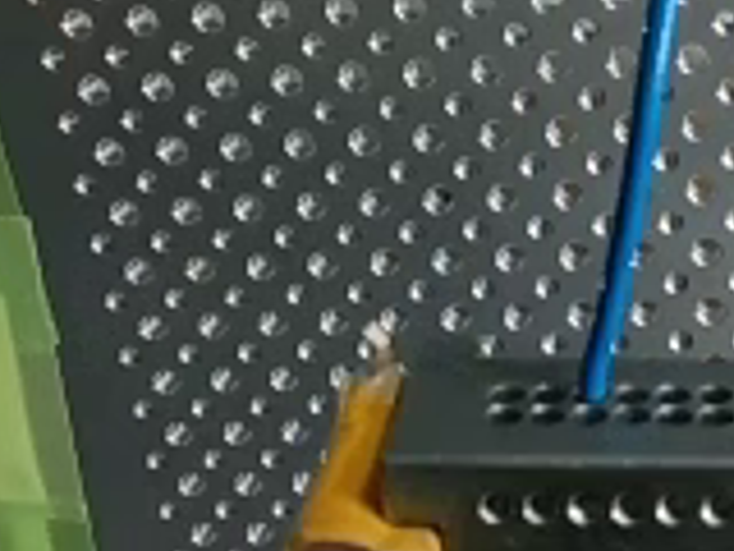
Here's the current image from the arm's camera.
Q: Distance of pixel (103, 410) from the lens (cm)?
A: From the lens, pixel (103, 410) is about 48.6 centimetres away.
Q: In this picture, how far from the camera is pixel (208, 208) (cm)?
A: The range from the camera to pixel (208, 208) is 44.1 centimetres.
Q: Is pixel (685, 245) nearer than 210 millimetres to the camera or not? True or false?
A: False.
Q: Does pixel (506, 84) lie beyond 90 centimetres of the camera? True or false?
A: False.
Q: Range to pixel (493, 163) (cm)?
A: Along the camera's viewing axis, pixel (493, 163) is 40.9 centimetres out.
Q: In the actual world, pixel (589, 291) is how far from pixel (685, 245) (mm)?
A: As the crow flies, pixel (589, 291) to pixel (685, 245) is 34 millimetres.
